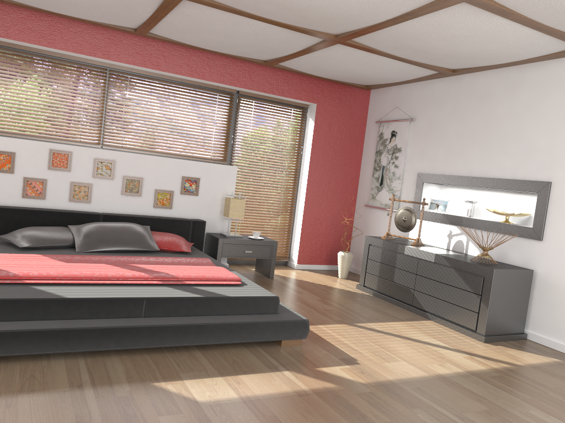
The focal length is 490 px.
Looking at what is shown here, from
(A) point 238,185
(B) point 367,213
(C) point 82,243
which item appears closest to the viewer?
(C) point 82,243

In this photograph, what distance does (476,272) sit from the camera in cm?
409

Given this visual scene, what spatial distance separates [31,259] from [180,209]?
2.01 m

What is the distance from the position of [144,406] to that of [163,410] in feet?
0.31

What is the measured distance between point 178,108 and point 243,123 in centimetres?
80

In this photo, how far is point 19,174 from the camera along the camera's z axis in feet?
15.1

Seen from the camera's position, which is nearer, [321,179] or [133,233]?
[133,233]

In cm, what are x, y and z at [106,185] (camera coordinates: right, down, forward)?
(-179, -26, 497)

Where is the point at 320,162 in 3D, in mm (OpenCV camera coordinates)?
(481, -629, 6231)

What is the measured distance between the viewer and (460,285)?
167 inches

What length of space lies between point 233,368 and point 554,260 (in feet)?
9.50

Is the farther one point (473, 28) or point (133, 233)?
point (133, 233)

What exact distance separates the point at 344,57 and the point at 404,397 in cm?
321

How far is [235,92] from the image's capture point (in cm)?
577

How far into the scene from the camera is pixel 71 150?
478cm

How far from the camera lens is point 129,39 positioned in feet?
16.4

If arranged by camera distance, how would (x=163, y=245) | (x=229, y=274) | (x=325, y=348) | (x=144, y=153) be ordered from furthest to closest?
(x=144, y=153) → (x=163, y=245) → (x=229, y=274) → (x=325, y=348)

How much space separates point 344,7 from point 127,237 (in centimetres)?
263

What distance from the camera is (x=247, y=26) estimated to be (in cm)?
407

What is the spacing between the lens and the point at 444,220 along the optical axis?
515 centimetres

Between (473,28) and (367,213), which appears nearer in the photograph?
(473,28)

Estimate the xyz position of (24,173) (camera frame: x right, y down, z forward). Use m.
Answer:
(-2.43, -0.36, 4.62)

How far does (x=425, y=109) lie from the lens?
5547 mm
